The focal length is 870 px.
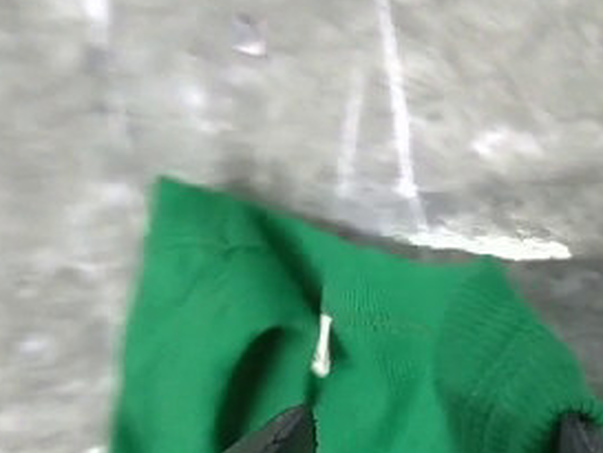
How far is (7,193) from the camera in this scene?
33.5cm

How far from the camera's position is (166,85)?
1.007 feet

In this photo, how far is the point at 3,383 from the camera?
1.101 feet

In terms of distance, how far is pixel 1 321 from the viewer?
336 mm

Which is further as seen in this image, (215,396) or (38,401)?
(38,401)

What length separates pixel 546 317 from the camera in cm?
25.0

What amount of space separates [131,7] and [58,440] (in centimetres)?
15.3

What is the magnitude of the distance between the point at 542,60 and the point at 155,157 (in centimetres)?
13.3

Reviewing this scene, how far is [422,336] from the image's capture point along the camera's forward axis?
0.820 feet

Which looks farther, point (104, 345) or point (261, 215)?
point (104, 345)

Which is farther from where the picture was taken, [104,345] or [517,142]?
[104,345]

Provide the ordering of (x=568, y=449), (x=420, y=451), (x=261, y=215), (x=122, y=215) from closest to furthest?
(x=568, y=449), (x=420, y=451), (x=261, y=215), (x=122, y=215)

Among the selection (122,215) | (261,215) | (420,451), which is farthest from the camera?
(122,215)

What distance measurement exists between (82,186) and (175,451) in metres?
0.101

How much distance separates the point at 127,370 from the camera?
28.4 cm

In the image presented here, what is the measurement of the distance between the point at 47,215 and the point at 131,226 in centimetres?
3.4

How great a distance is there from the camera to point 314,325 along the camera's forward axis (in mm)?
267

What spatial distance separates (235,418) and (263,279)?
1.78 inches

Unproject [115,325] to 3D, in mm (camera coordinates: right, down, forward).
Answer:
(-63, 35, 315)

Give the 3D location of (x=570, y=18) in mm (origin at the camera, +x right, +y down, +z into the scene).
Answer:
(78, -60, 249)

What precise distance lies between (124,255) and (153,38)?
7.3 centimetres

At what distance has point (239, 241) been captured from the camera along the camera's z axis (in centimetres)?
27.1

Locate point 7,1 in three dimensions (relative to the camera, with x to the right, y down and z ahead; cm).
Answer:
(-10.0, -7.7, 33.5)
